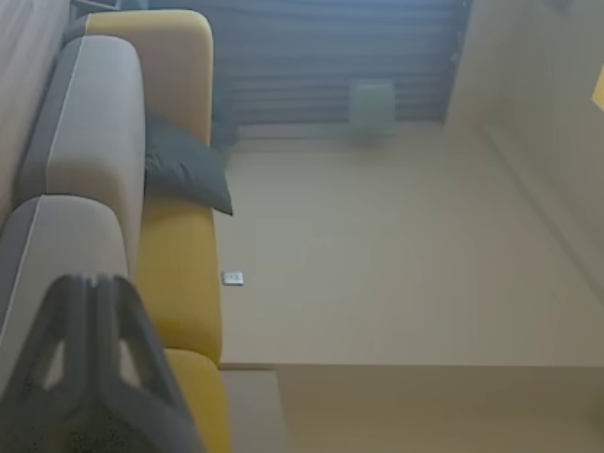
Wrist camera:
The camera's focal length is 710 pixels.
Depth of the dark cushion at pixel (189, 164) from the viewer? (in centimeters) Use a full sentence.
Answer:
The z-distance from the camera to the dark cushion at pixel (189, 164) is 293.6 centimeters.
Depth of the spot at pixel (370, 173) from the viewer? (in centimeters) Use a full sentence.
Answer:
The z-distance from the camera to the spot at pixel (370, 173) is 390.4 centimeters.
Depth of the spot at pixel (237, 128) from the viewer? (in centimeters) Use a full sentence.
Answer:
The z-distance from the camera to the spot at pixel (237, 128) is 402.4 centimeters.
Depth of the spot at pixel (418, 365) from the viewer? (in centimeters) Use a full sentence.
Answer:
The z-distance from the camera to the spot at pixel (418, 365) is 286.7 centimeters.
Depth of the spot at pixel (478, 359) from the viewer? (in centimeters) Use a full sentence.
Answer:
The z-distance from the camera to the spot at pixel (478, 359) is 292.4 centimeters.
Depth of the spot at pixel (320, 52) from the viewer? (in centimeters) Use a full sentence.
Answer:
The z-distance from the camera to the spot at pixel (320, 52) is 395.5 centimeters.
